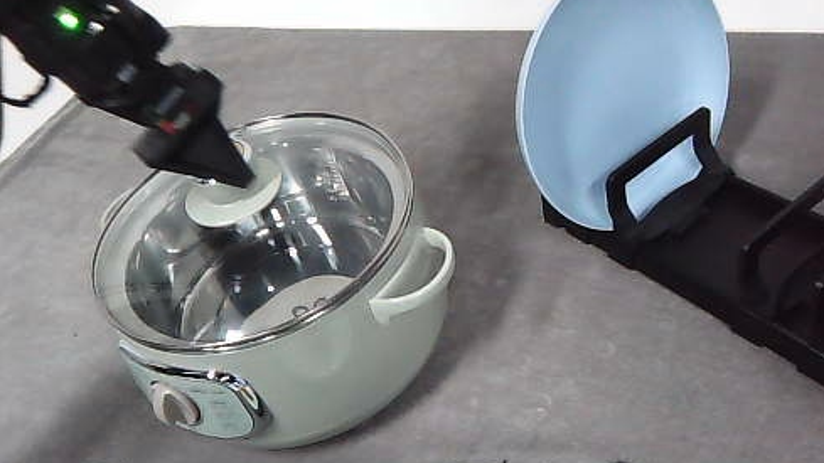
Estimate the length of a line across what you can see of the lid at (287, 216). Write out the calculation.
Physical size: about 23.5 cm
Opposite edges: (109, 313), (399, 156)
Size in pixels = sqrt((399 - 109)^2 + (313 - 156)^2) = 330 px
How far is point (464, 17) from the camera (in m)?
0.898
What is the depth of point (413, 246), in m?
0.507
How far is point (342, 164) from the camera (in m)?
0.603
